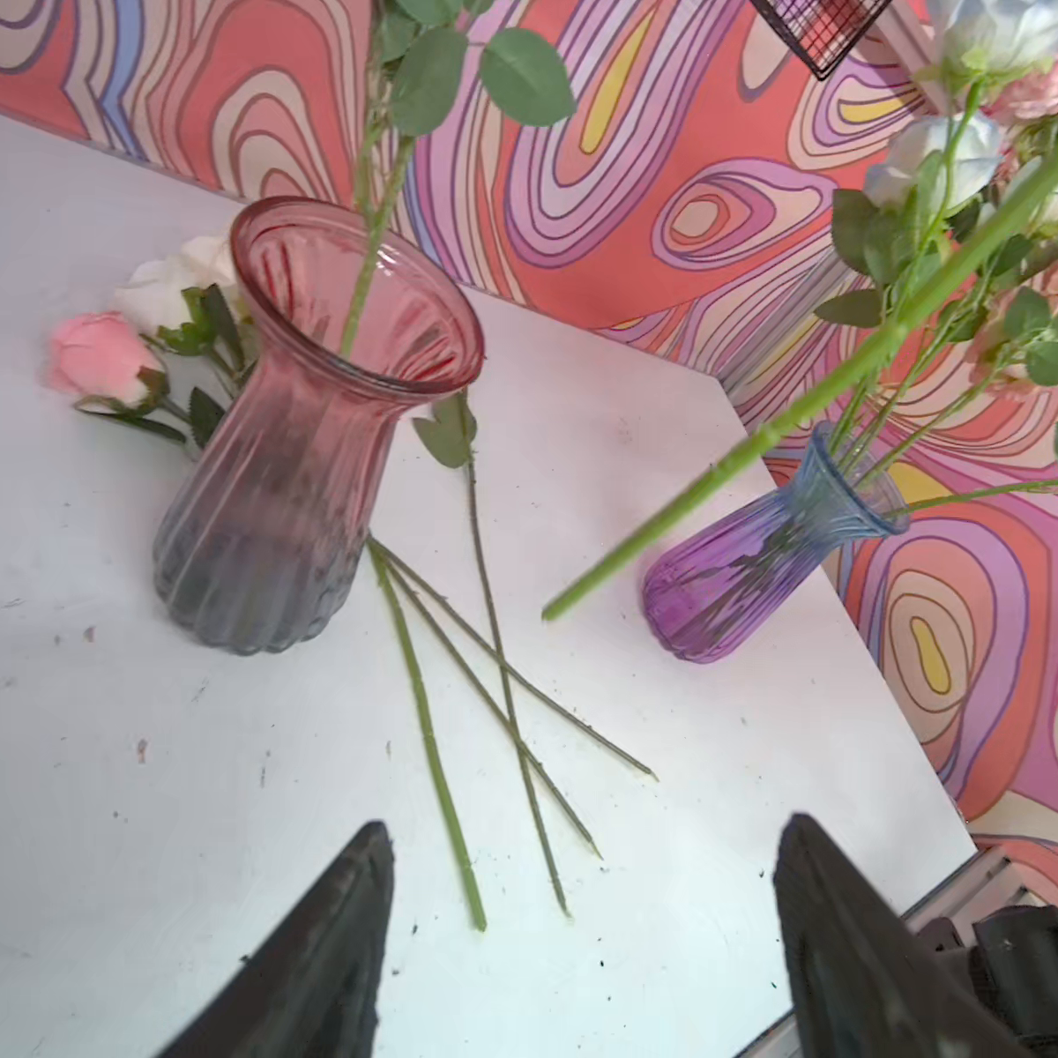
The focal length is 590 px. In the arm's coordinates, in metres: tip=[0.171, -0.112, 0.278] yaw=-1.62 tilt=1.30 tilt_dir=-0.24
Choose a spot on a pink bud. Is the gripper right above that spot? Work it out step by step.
Pink bud: pixel (97, 359)
Spot straight below the gripper: (210, 1039)
Error right in the image ≈ -0.181 m
Error up in the image ≈ 0.278 m
Image right, in the arm's axes = (cos(yaw), sin(yaw)) = (cos(-1.62), sin(-1.62)) = (-0.049, -0.999)
Image up, in the arm's axes = (-sin(yaw), cos(yaw)) = (0.999, -0.049)
Move = error right × image right + error up × image up = -0.181 × (-0.049, -0.999) + 0.278 × (0.999, -0.049) = (0.287, 0.167) m
Target = tip + move = (0.171, -0.112) + (0.287, 0.167) = (0.458, 0.055) m
Distance to move = √(0.287² + 0.167²) = 0.332 m
Lined up (within 0.02 m)? 0.332 ≥ 0.02, so no
